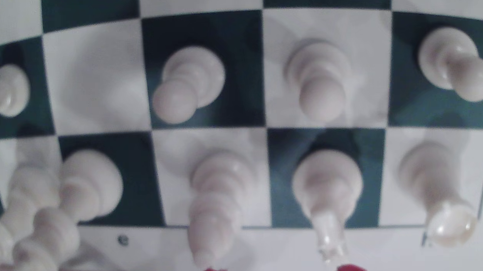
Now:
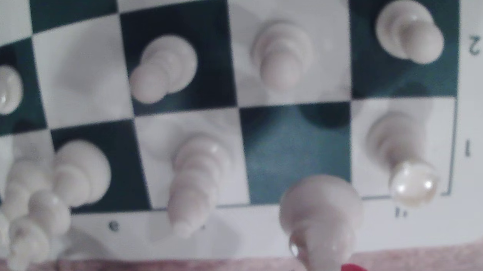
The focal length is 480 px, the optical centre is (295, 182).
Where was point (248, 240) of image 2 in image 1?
[266, 263]
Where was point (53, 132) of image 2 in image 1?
[61, 139]
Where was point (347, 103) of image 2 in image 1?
[383, 130]
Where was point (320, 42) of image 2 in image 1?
[360, 63]
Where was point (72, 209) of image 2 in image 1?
[80, 223]
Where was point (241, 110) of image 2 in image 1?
[269, 130]
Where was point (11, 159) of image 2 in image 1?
[14, 164]
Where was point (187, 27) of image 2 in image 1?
[216, 38]
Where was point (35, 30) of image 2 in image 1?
[46, 29]
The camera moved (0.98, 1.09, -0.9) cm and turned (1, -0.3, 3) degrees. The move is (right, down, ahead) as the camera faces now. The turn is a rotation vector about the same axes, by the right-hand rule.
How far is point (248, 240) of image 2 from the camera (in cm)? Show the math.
Same point in image 1: (266, 263)
Lens distortion: small
Corrected for the turn = (266, 263) rotated by (-1, 0.3, -3) degrees = (273, 273)
Shift in y = 273 - 240 = 33 px
Pixels from centre = 273 - 182 = 91 px
Depth = (focal length * move down - pixels from centre * move ahead) / shift = (480 * 1.09 - 91 * (-0.9)) / 33 = (523.2 - (-81.9)) / 33 = 605.1 / 33 = 18.3 cm
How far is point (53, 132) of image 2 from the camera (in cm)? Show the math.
Same point in image 1: (61, 139)
Lens distortion: too large to triangulate
Estimated depth ~ 15.8 cm
